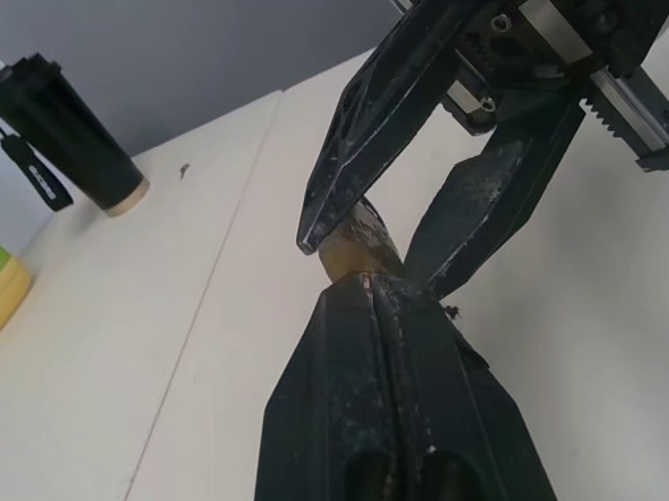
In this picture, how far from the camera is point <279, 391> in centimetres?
About 6.9cm.
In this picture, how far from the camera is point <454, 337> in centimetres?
About 7.2cm.
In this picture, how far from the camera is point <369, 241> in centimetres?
About 11.2cm.
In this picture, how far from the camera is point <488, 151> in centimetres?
About 13.5cm.
